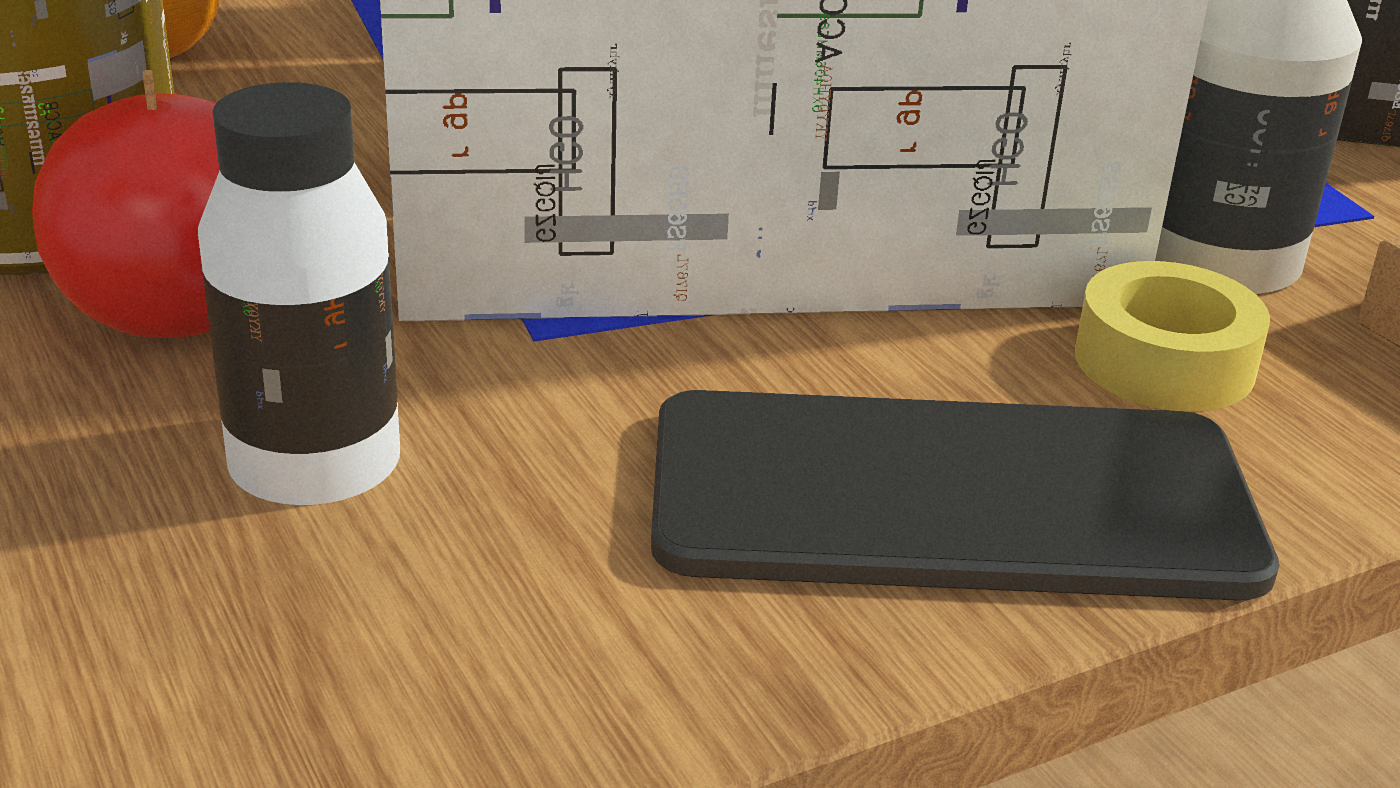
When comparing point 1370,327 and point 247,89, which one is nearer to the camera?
point 247,89

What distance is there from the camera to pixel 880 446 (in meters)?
0.44

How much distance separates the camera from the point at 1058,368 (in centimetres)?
49.2

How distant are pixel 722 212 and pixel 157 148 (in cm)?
15.0

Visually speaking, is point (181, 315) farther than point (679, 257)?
No

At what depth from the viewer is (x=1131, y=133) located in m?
0.49

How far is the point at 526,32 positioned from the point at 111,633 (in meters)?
0.18

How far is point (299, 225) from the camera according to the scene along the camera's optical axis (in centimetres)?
38.8

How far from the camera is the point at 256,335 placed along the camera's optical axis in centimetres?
39.9

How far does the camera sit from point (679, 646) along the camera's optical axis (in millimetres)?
386

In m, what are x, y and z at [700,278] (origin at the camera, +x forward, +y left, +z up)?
(0.498, 0.000, 0.033)

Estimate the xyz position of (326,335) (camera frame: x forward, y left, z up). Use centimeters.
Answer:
(40.1, 8.5, 1.3)

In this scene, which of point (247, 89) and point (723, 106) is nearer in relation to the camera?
point (247, 89)

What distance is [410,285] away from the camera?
0.49 metres

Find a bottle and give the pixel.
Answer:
[298, 299]

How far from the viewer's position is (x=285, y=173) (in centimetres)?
38.3

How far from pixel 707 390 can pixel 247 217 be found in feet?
0.43

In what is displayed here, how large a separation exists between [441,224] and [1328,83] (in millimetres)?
252
